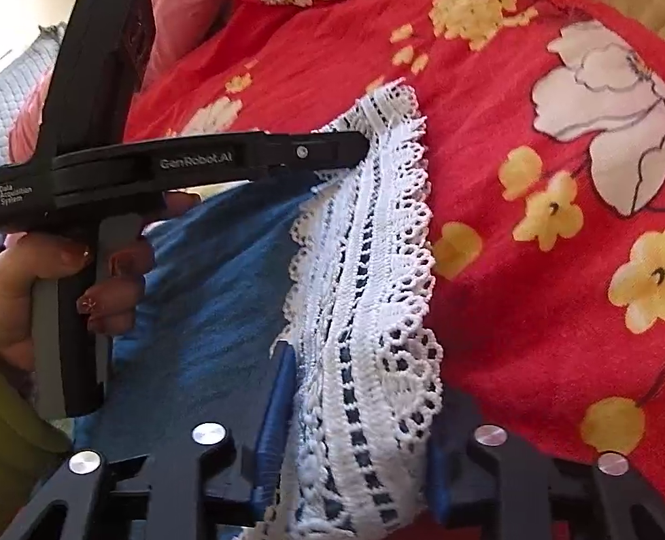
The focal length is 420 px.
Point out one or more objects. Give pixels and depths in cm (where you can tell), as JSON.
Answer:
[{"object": "red floral blanket", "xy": [589, 281], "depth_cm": 9.7}, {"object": "white lace hem", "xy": [379, 240]}]

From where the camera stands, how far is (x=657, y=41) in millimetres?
117

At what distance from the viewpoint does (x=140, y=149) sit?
13.5 centimetres

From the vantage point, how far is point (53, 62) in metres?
1.527

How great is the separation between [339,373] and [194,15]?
0.616m

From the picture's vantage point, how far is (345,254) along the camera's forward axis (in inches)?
5.39

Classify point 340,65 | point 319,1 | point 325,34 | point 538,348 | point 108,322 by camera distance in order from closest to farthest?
1. point 538,348
2. point 108,322
3. point 340,65
4. point 325,34
5. point 319,1

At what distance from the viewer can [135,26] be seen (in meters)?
0.155

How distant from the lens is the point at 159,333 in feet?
0.698

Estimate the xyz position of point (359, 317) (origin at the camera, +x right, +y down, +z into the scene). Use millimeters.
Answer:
(7, 12, 109)

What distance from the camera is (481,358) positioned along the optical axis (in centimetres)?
10.9

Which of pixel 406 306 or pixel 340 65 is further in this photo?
pixel 340 65

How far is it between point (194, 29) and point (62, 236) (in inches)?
20.62

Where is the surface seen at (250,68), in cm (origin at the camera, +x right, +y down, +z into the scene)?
(-9.8, -23.5, 44.1)

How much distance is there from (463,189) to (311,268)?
2.41 inches

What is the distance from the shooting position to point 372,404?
87mm

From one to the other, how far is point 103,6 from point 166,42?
20.00 inches

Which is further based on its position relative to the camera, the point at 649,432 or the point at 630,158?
the point at 630,158
